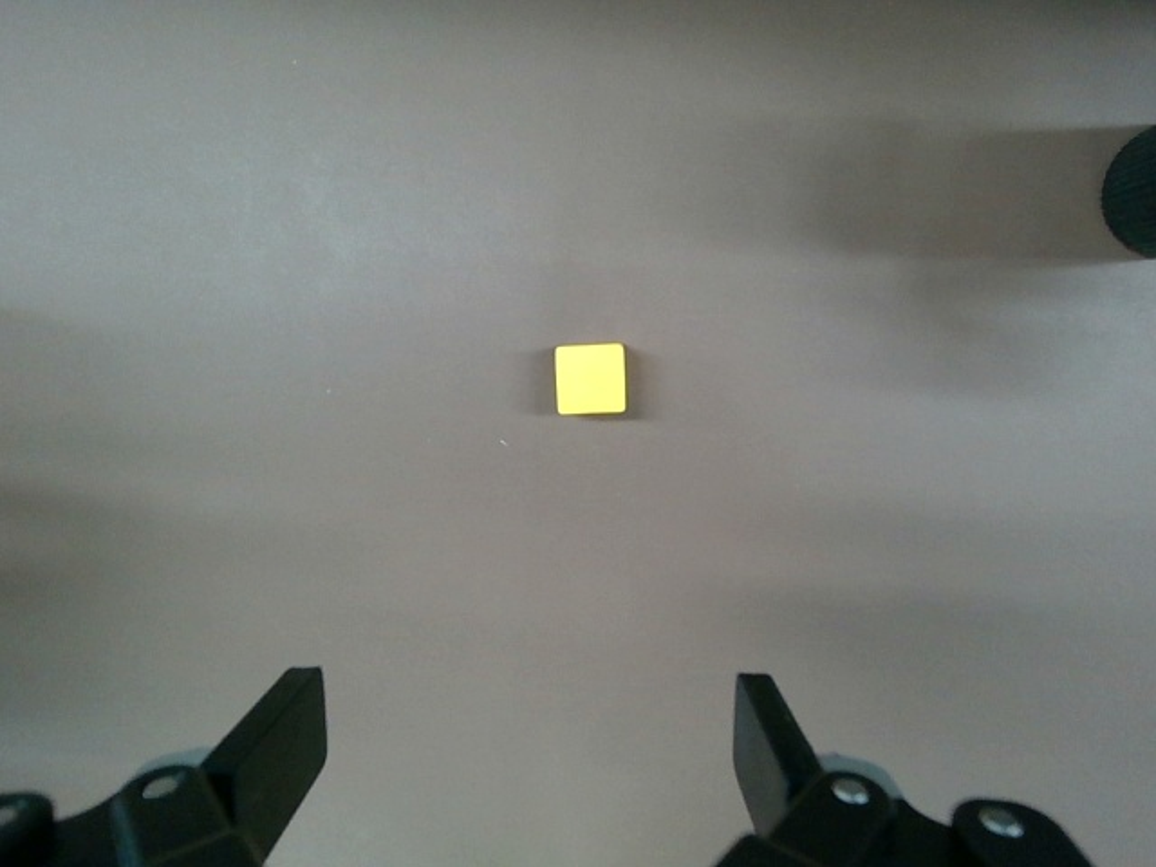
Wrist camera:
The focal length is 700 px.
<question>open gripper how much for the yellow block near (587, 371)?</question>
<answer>5.0 centimetres.</answer>
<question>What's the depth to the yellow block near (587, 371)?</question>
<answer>50.5 centimetres.</answer>
